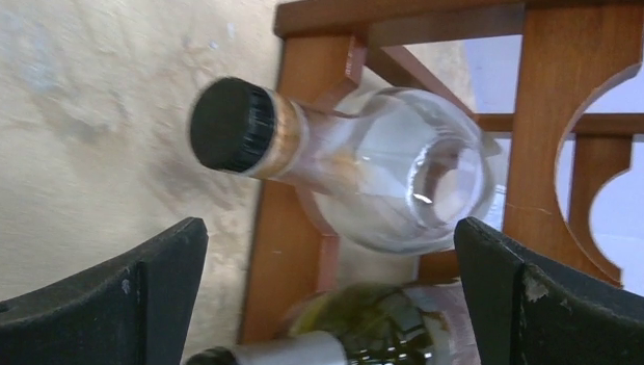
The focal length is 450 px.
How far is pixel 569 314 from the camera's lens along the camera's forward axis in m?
0.08

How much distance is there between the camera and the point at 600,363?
6.8 centimetres

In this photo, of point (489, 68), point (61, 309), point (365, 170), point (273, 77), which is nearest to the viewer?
point (61, 309)

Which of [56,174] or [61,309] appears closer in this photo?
[61,309]

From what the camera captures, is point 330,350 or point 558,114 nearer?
point 558,114

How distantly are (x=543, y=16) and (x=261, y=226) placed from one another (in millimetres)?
146

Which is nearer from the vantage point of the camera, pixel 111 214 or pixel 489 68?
pixel 111 214

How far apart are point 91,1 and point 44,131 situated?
4.6cm

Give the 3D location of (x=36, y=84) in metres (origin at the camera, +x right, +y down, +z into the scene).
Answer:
(-0.086, -0.030, 0.137)

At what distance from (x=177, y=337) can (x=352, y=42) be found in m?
0.14

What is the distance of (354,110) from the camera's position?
0.20m

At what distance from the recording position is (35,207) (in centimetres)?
14.0

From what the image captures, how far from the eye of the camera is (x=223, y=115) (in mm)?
133

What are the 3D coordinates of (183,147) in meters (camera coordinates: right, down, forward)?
(-0.056, -0.014, 0.183)

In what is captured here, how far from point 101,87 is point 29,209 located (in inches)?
1.78

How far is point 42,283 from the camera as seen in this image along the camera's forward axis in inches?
5.64

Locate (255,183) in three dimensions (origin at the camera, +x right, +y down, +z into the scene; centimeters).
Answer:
(-3.2, 0.0, 21.8)

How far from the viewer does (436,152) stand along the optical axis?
20.9 cm

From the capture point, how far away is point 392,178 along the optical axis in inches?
7.82

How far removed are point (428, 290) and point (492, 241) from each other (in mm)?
155

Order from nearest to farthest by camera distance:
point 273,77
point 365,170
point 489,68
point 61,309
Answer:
1. point 61,309
2. point 365,170
3. point 273,77
4. point 489,68

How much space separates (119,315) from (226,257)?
0.12 m

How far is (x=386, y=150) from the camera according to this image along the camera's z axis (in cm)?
19.8
